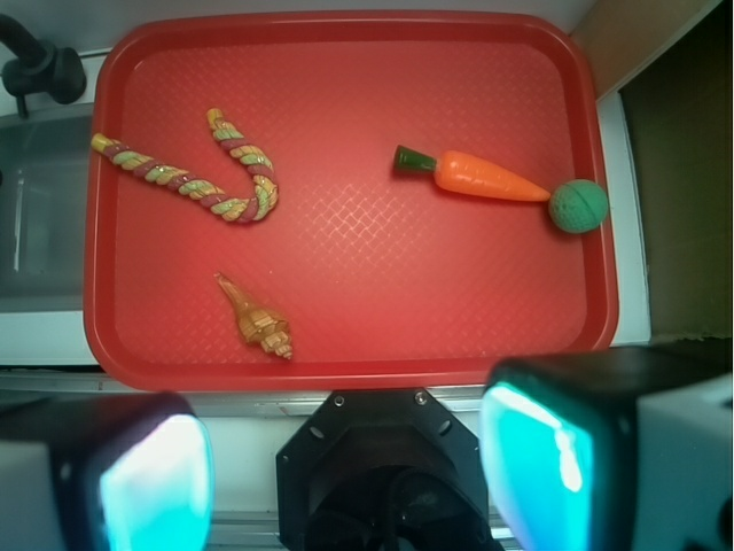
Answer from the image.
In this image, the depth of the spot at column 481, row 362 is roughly 0.291 m.
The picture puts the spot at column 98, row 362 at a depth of 0.293 m.
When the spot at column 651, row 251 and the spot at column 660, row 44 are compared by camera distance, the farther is the spot at column 651, row 251.
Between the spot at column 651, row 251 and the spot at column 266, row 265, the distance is 0.321 m.
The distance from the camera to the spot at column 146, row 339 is 0.293 m.
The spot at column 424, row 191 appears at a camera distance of 0.308 m.
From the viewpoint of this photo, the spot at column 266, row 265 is 0.300 m away.
